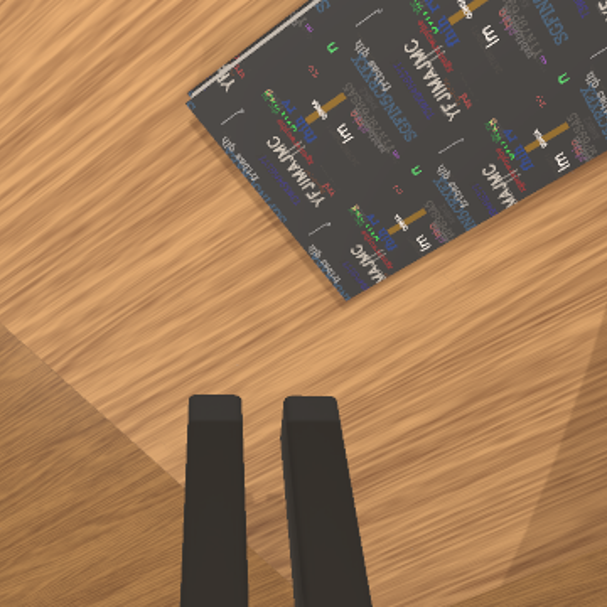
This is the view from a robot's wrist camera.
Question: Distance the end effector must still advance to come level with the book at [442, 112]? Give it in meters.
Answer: ~0.258 m.

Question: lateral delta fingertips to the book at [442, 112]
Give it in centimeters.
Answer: 10.3 cm to the right.

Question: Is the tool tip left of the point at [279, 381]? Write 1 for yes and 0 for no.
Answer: 1

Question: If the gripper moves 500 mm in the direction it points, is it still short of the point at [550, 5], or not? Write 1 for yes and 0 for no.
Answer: 0

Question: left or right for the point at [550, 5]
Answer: Right.

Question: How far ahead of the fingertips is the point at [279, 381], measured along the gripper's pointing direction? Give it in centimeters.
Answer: ~26.7 cm.

